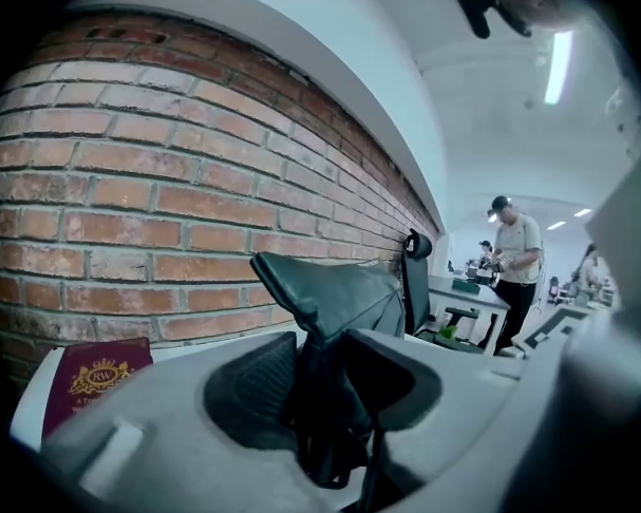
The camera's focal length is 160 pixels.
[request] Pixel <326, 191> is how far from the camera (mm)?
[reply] It's roughly 446 mm from the lens.
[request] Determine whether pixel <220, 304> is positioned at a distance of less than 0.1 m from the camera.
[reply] no
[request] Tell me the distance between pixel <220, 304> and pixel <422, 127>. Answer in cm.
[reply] I'd say 124.5 cm.
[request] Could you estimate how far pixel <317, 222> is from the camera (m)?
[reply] That's 0.437 m.
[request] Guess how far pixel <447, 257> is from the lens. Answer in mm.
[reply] It's about 2072 mm away.
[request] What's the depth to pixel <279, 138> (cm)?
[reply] About 31.7 cm from the camera.
